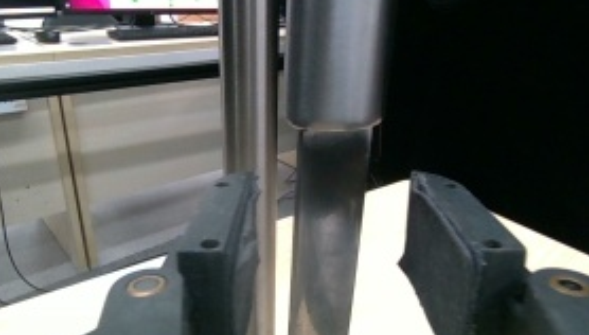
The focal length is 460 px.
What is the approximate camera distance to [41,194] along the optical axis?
129.5cm

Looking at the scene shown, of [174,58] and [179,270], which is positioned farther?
[174,58]

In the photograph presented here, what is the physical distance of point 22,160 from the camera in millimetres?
1232

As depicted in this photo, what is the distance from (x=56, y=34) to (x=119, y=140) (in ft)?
1.25

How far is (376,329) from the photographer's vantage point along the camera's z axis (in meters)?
0.43

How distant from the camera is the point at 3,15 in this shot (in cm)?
140.8

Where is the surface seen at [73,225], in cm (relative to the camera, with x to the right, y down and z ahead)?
(-68.0, 17.9, 139.6)

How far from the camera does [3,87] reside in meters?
0.88

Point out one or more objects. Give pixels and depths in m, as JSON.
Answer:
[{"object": "utensil handle", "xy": [327, 189], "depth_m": 0.102}]

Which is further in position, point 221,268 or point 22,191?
point 22,191

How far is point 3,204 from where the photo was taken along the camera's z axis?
4.045 feet

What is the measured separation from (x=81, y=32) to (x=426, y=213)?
1699mm

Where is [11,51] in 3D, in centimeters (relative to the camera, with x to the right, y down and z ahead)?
(-73.1, -29.8, 118.0)

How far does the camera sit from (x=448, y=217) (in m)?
0.09

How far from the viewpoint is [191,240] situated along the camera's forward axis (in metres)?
0.08

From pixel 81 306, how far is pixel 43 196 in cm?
101.0

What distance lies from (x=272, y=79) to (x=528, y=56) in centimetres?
121.6

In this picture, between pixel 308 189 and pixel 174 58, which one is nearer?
pixel 308 189
